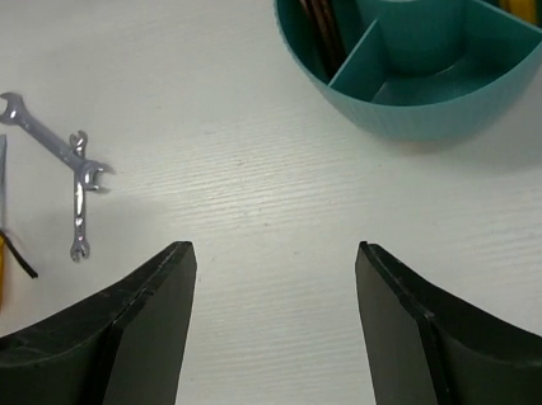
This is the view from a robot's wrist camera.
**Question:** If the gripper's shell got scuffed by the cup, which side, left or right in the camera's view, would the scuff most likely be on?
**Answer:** right

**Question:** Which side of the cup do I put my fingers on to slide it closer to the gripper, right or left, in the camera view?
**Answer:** right

